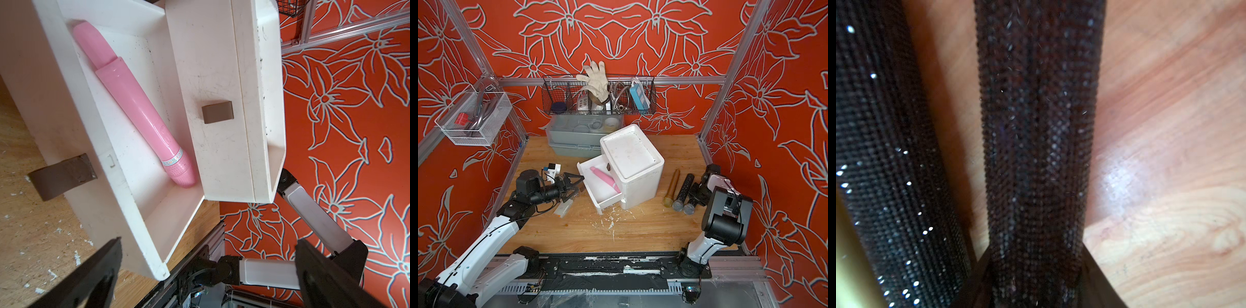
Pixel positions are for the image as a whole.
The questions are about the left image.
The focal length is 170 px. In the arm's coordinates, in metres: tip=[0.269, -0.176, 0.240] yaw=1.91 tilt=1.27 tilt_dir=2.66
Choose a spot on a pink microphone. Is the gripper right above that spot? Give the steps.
Pink microphone: at (135, 103)
Spot straight below the gripper: (7, 223)
Offset right in the picture ≈ 0.045 m
Offset up in the picture ≈ 0.125 m
Picture right, in the arm's axes = (cos(yaw), sin(yaw)) = (cos(1.91), sin(1.91)) = (-0.333, 0.943)
Picture up, in the arm's axes = (-sin(yaw), cos(yaw)) = (-0.943, -0.333)
Move = offset right × picture right + offset up × picture up = 0.045 × (-0.333, 0.943) + 0.125 × (-0.943, -0.333) = (-0.133, 0.001) m
Target = tip + move = (0.269, -0.176) + (-0.133, 0.001) = (0.136, -0.175) m
Distance to move = √((-0.133)² + 0.001²) = 0.133 m
Lined up (within 0.02 m)? 0.133 ≥ 0.02, so no
